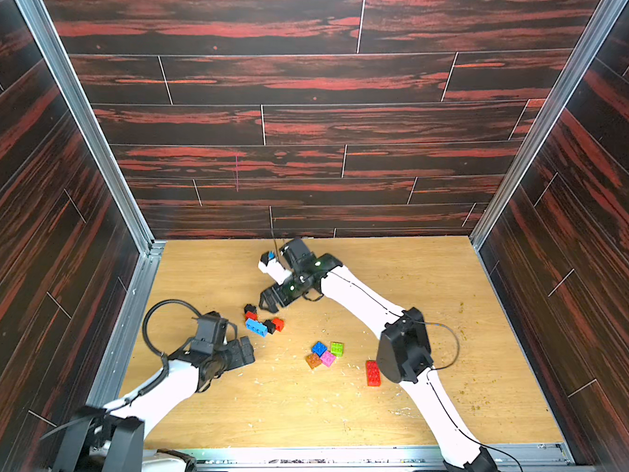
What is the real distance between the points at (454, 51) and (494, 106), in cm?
19.5
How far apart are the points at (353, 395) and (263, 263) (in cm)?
41.2
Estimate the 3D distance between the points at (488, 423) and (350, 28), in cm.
97.1
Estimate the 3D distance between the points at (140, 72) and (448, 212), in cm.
98.4
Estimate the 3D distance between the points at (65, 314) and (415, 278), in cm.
100.6
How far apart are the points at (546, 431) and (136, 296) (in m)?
1.205
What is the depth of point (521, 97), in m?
0.864
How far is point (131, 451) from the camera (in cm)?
42.7
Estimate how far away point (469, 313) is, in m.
1.046
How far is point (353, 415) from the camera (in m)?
0.861
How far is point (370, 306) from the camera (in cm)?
66.1
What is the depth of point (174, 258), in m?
1.214
